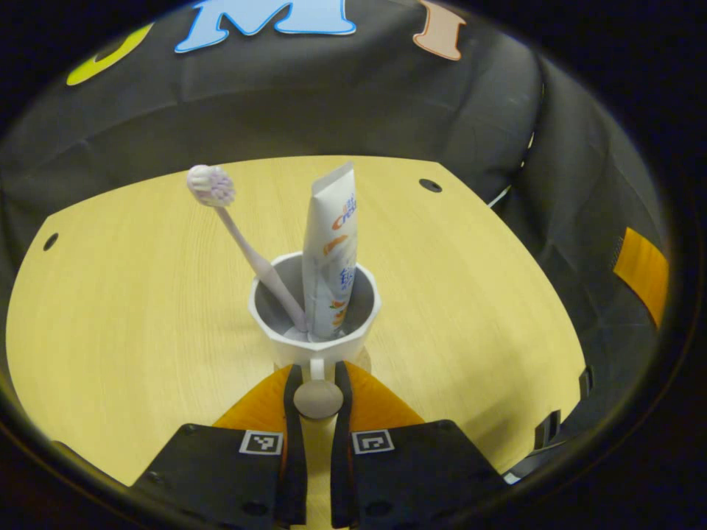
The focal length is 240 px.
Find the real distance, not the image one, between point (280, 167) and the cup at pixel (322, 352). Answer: 46.2 cm.
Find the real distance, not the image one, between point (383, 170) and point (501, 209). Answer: 47.5 cm.
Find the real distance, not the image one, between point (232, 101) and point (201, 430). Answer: 55.8 cm.
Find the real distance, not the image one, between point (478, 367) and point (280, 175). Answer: 50.4 cm.
